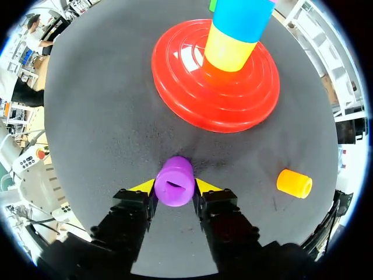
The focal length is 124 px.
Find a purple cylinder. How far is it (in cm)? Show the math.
Pixel: (174, 181)
Edge pixels: (154, 181), (195, 181)
Size in the image = 195 − 154 = 41 px
True size ≈ 3.0 cm
Depth = focal length × true size / size in the image = 124 × 3.0 / 41 = 9.1 cm
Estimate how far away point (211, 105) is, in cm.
10.9
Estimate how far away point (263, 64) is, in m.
0.107
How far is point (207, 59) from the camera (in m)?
0.111
